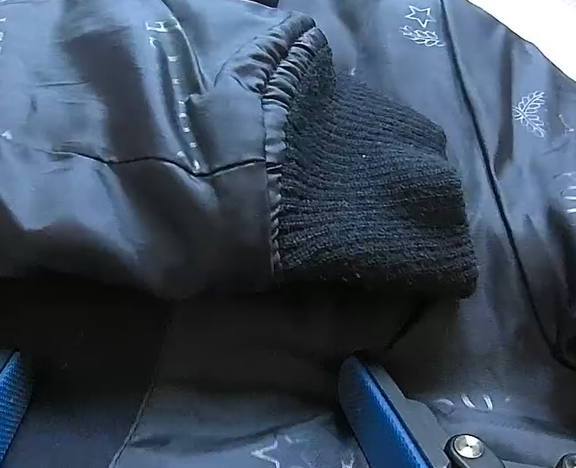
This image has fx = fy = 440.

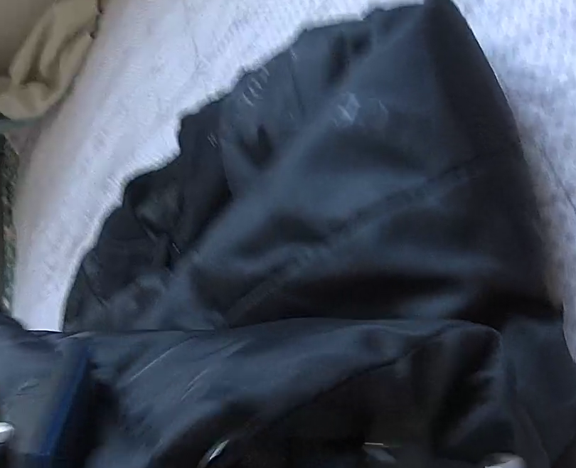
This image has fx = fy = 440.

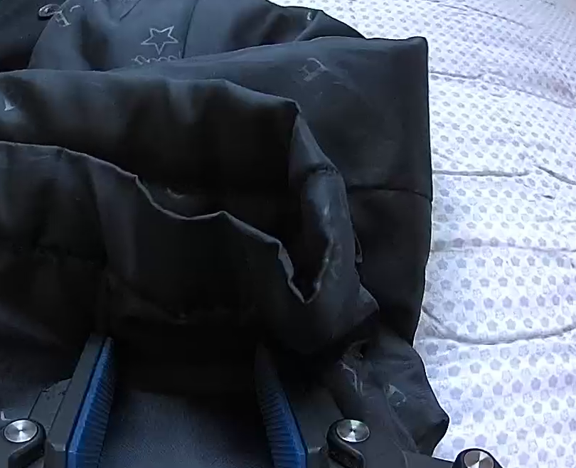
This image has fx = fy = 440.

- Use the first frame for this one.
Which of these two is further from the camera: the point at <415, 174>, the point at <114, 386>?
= point at <415, 174>
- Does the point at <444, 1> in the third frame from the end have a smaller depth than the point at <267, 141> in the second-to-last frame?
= Yes.
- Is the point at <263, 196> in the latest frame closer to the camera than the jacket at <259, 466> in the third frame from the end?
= No.
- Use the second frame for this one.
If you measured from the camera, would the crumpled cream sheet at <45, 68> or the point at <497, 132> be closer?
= point at <497, 132>
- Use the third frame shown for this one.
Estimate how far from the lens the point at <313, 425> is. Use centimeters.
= 8.3
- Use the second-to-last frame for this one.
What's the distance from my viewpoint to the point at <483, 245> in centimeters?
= 12.0
